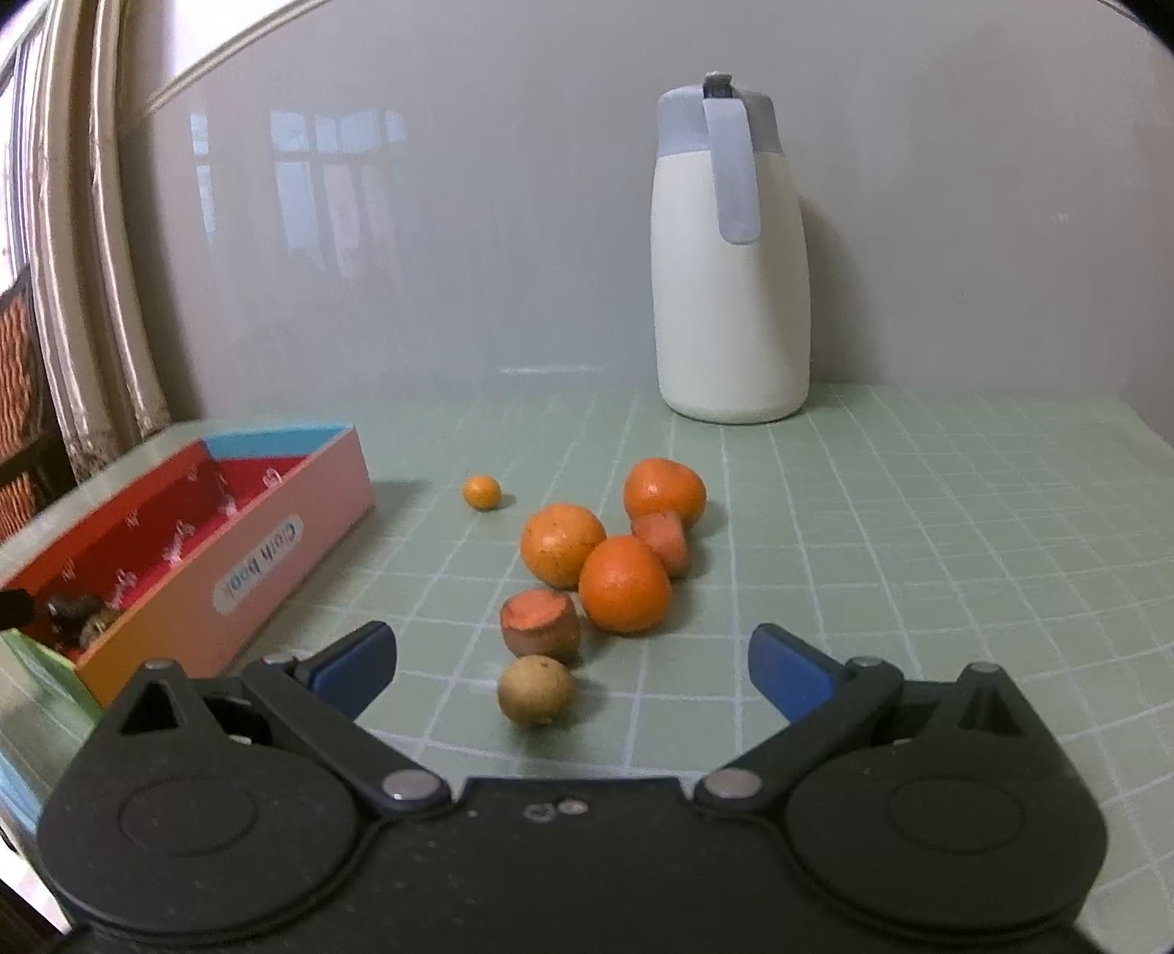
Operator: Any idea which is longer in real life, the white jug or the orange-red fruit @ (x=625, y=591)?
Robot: The white jug
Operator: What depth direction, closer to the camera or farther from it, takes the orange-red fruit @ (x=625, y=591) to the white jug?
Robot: Farther
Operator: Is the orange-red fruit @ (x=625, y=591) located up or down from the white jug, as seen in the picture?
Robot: Down
